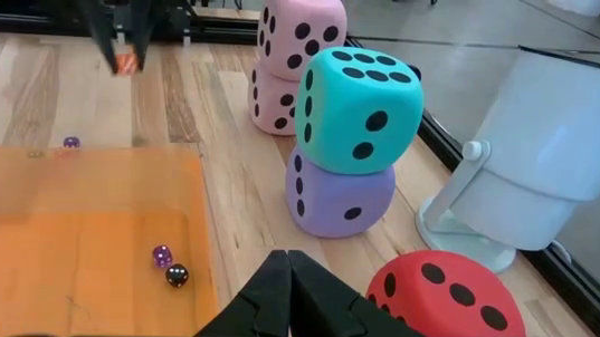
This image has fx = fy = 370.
Going by the image alone, is the tiny purple die near column 161, row 251 on the right or the left of the purple cube near column 337, row 202? left
Is the teal die near column 360, row 95 less than 4.7 cm in width? Answer yes or no. No.
Locate the black die near column 177, row 272 first; is the purple cube near column 337, row 202 on its left or right side in the image? right
